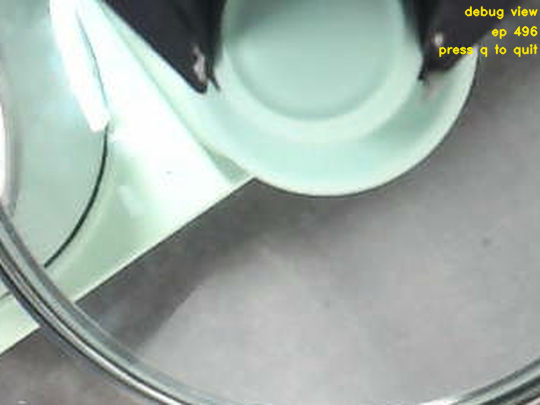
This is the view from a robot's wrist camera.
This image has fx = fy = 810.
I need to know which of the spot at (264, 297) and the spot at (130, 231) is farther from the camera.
the spot at (264, 297)
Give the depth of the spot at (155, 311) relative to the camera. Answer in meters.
roughly 0.378 metres
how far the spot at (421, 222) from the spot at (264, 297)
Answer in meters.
roughly 0.080 metres
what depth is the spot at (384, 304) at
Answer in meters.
roughly 0.368 metres
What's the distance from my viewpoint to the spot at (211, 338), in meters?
roughly 0.378 metres
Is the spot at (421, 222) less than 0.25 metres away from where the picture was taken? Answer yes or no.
no
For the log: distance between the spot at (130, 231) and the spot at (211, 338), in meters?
roughly 0.085 metres
